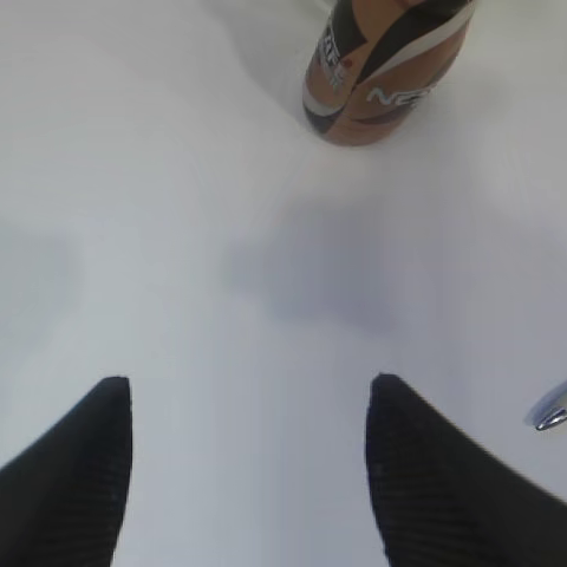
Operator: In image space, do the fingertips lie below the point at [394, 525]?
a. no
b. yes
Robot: a
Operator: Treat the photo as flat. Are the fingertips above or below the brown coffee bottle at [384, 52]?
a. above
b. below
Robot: b
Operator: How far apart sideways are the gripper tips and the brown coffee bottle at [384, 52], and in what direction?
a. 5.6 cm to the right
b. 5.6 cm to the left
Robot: a
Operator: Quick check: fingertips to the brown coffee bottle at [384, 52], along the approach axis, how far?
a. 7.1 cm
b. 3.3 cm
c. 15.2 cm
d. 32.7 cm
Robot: c
